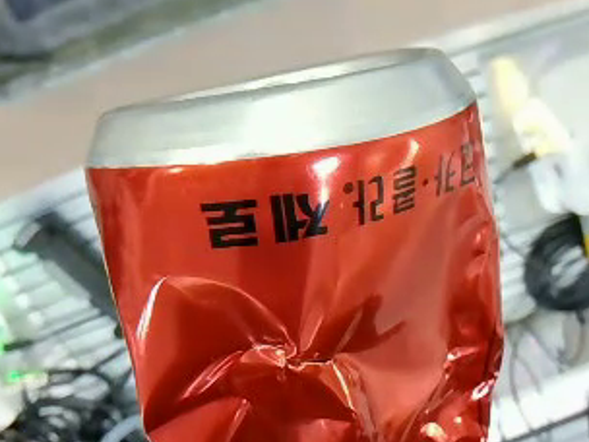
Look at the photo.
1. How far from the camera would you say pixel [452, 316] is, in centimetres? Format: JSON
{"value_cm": 10.4}
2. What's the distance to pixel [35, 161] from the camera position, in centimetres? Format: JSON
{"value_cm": 54.9}
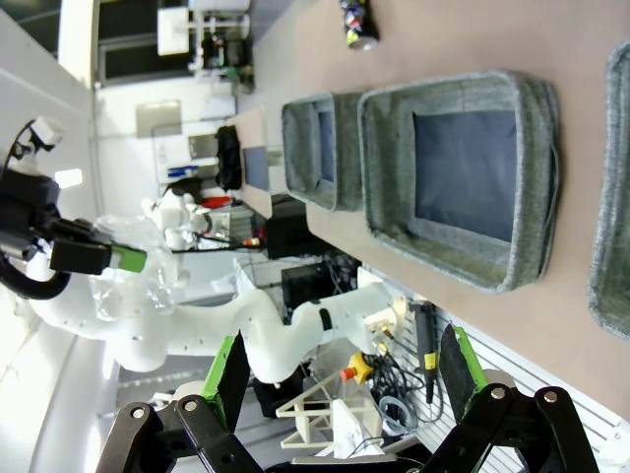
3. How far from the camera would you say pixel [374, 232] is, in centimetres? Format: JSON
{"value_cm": 55.1}
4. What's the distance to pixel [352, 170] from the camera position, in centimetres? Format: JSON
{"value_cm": 62.3}
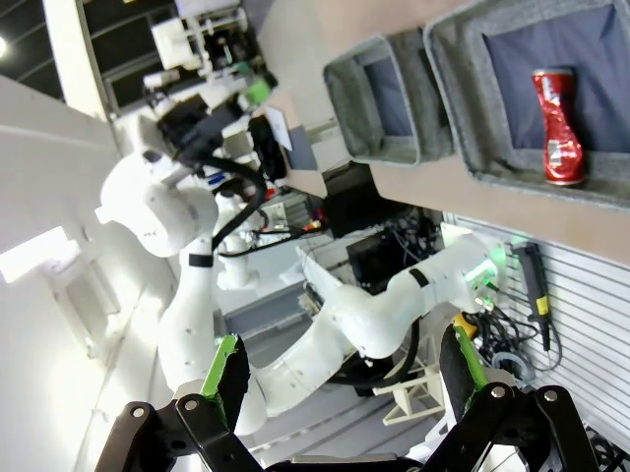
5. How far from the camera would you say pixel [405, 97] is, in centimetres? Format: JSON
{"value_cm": 49.3}
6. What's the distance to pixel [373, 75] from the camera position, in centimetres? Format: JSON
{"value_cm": 68.5}
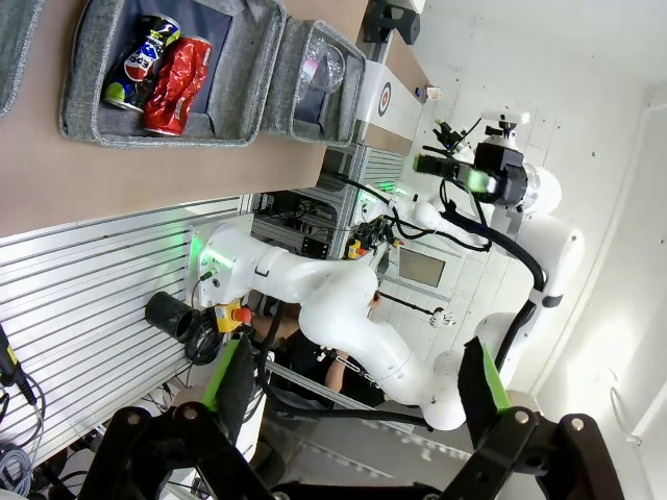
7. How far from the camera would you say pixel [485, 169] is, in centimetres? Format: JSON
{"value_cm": 51.8}
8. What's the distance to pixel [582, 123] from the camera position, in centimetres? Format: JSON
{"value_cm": 262.5}
